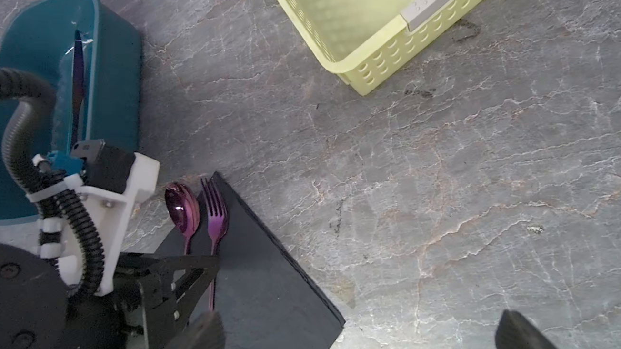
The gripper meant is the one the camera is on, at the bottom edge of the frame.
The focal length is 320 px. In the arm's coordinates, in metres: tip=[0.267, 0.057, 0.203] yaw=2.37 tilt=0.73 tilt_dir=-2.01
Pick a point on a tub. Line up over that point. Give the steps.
Tub: at (115, 69)
Going straight down, the gripper lands at: (418, 258)
Gap right in the image ≈ -0.326 m
Gap up in the image ≈ 0.188 m
Image right, in the arm's axes = (cos(yaw), sin(yaw)) = (cos(2.37), sin(2.37)) = (-0.717, 0.697)
Image up, in the arm's axes = (-sin(yaw), cos(yaw)) = (-0.697, -0.717)
Move = gap right × image right + gap up × image up = -0.326 × (-0.717, 0.697) + 0.188 × (-0.697, -0.717) = (0.103, -0.362) m
Target = tip + move = (0.267, 0.057) + (0.103, -0.362) = (0.370, -0.305) m
Distance to move = √(0.103² + (-0.362)²) = 0.376 m
Already lined up (within 0.02 m)? 0.376 ≥ 0.02, so no
